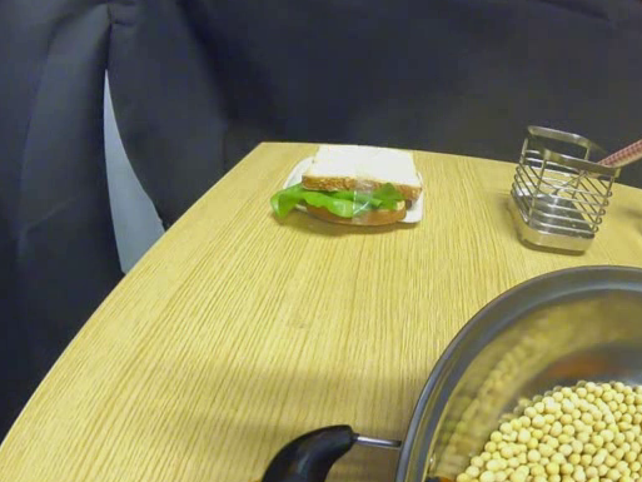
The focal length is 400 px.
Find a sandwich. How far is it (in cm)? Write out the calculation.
Position in the image: (356, 187)
Edge pixels: (299, 180), (421, 191)
Size in the image = √((421 - 299)² + (191 - 180)²) = 122 px
Physical size ≈ 10.2 cm
Depth = focal length · physical size / size in the image = 400 · 10.2 / 122 = 33.4 cm
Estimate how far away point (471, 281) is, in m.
0.277
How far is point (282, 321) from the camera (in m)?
0.241
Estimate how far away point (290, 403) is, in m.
0.193
